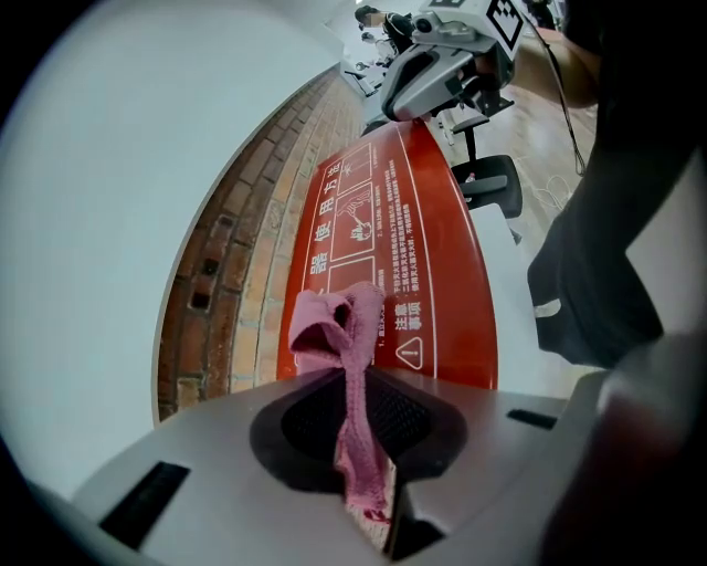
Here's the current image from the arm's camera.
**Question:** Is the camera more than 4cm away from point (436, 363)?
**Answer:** Yes.

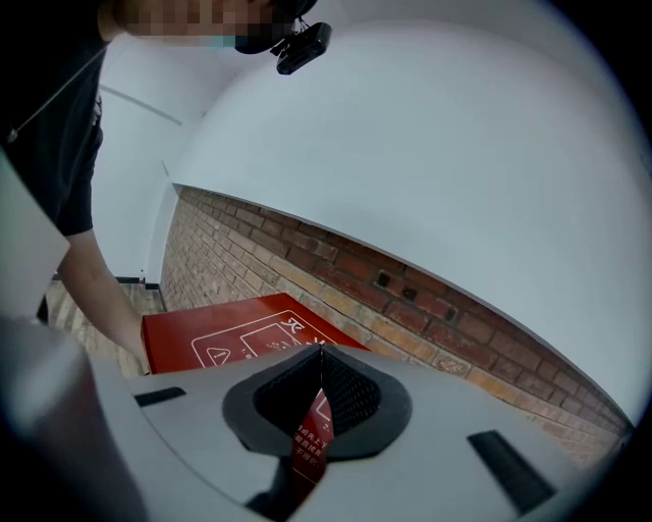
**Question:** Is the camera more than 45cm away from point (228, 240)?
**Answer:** Yes.

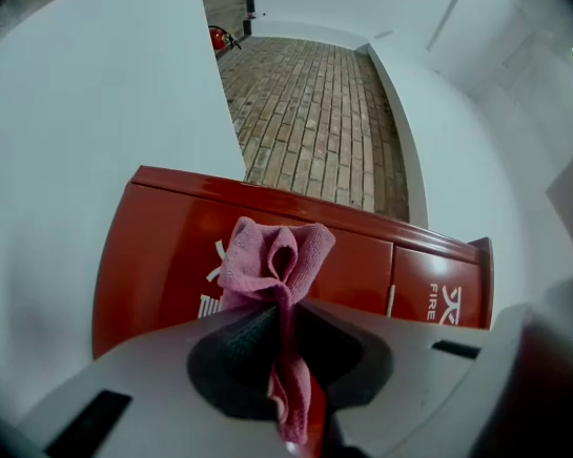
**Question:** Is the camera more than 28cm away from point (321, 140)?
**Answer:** Yes.

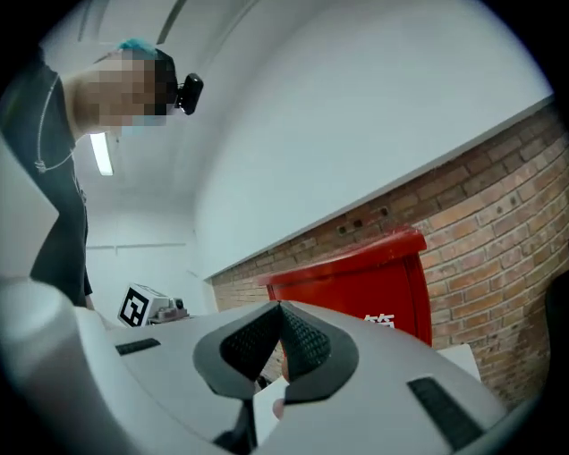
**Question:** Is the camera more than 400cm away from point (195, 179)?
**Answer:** No.

